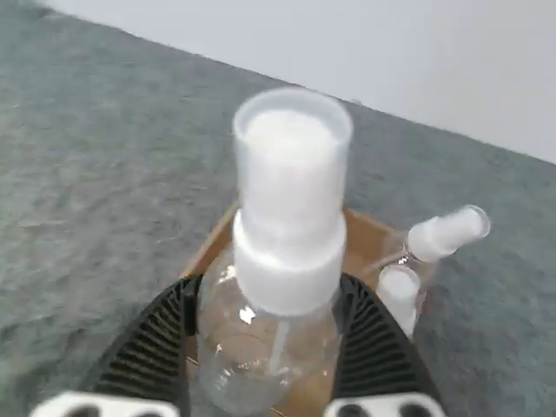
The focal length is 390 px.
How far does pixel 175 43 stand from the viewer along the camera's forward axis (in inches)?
22.31

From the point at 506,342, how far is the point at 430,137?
0.927 ft

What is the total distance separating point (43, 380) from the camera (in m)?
0.299

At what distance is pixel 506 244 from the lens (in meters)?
0.447

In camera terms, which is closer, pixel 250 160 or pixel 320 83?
pixel 250 160

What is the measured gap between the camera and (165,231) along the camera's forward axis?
1.279 feet

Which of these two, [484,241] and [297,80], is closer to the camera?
[484,241]

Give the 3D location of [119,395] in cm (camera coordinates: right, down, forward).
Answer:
(-3.3, 3.6, 7.7)

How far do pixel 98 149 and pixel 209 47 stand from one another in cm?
22.7

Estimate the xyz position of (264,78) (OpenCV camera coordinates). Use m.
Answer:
(-0.031, -0.189, 0.565)

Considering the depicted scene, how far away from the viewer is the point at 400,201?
1.527ft

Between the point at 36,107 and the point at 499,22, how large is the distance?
1.748 ft

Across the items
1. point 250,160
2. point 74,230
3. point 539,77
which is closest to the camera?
point 250,160

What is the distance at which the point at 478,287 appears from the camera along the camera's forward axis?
1.334 ft

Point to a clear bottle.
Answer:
(282, 296)

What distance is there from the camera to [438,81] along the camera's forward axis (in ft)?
1.669

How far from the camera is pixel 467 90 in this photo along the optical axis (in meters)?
0.507

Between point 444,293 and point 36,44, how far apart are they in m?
0.600
